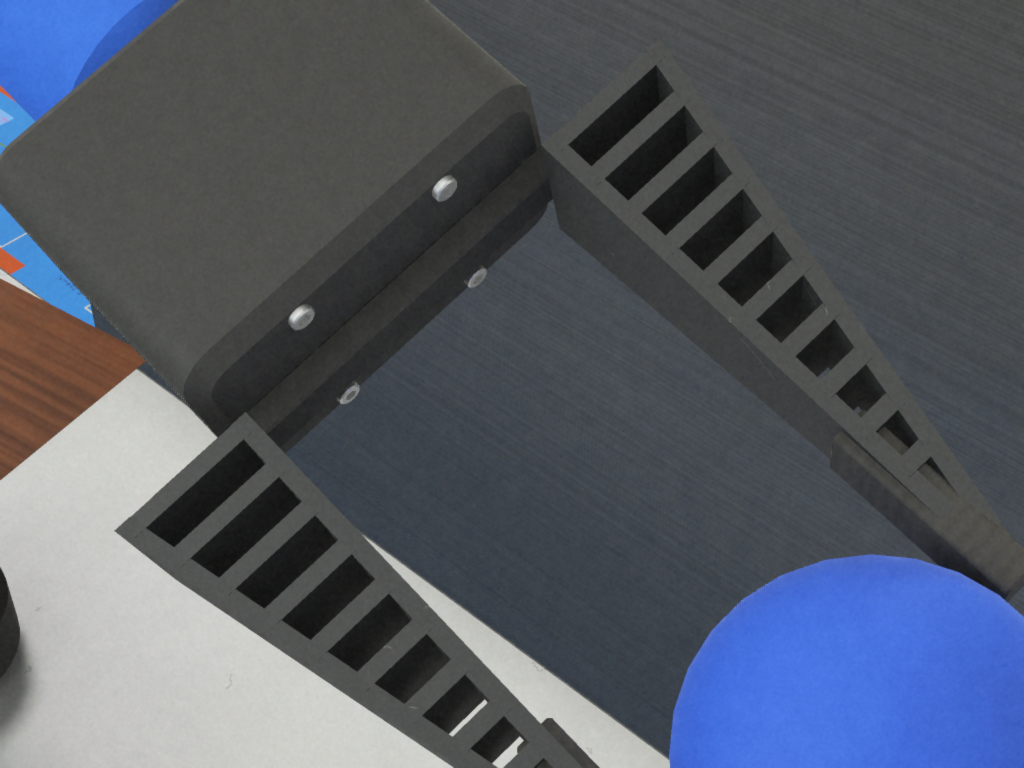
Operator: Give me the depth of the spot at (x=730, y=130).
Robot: 85.3 cm
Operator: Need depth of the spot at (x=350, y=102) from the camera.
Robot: 30.3 cm
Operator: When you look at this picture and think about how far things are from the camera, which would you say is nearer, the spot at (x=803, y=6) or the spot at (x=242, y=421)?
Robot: the spot at (x=242, y=421)
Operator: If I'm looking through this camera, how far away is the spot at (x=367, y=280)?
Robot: 30.6 cm
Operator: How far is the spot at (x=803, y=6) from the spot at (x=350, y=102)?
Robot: 51.9 cm
